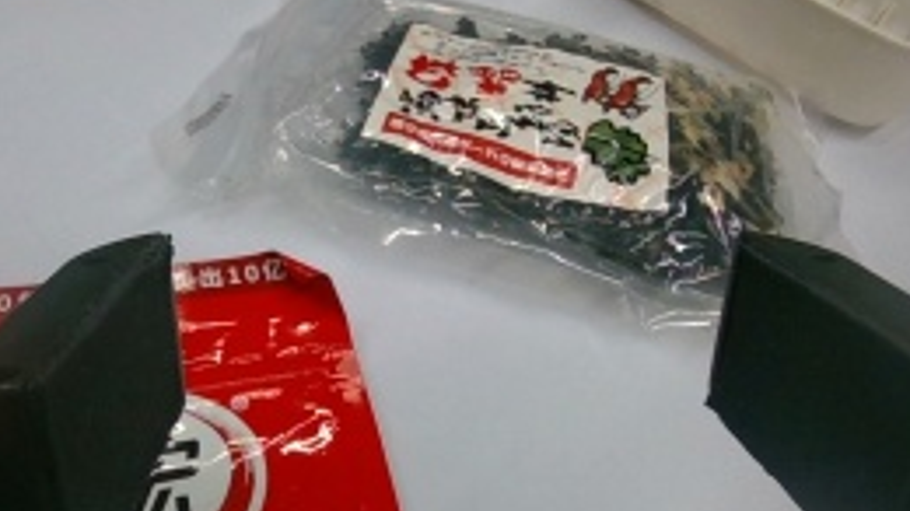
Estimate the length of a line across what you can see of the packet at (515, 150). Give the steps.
Physical size ≈ 27.5 cm
Opposite edges: (216, 70), (835, 236)
Size in pixels = √((835 − 216)² + (236 − 70)²) = 641 px
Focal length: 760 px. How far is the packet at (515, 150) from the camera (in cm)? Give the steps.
Depth = focal length × physical size / size in pixels = 760 × 27.5 / 641 = 32.6 cm
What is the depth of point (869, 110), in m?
0.372
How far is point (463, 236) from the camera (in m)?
0.300
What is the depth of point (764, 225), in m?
0.298
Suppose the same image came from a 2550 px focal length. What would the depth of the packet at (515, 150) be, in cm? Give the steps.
Depth = focal length × physical size / size in pixels = 2550 × 27.5 / 641 = 109.4 cm
